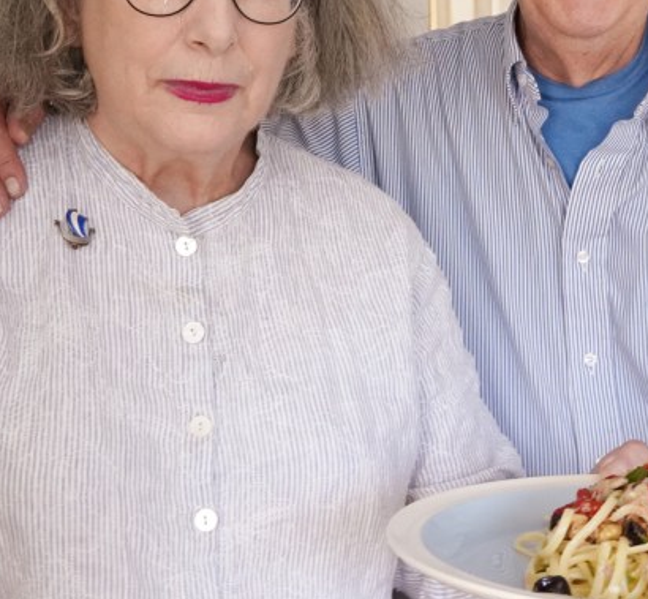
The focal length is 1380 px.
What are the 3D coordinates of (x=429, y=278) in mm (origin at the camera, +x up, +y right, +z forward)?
(23, 118, 1544)

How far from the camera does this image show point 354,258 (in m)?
1.48

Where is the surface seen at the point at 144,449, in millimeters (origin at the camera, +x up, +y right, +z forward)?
(-141, -169, 1310)

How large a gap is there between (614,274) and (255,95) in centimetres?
68

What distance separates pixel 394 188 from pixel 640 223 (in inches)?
14.1

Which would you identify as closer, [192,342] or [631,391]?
[192,342]

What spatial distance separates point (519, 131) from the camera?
1927mm

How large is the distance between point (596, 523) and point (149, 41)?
2.08ft

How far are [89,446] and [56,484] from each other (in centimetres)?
5

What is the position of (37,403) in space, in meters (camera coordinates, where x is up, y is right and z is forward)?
(-0.10, -0.27, 1.30)

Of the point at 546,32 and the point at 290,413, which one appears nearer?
the point at 290,413

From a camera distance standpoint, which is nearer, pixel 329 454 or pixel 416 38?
pixel 329 454

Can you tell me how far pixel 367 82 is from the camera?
1635 mm

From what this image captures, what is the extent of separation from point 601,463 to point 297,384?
360 mm

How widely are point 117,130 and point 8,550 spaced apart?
0.43 meters

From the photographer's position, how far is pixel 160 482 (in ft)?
4.29

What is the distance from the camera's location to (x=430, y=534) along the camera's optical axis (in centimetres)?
131

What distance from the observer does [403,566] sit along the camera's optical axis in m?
1.63

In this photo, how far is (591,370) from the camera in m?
1.84

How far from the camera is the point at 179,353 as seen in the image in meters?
1.34

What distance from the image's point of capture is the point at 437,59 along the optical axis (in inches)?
80.9
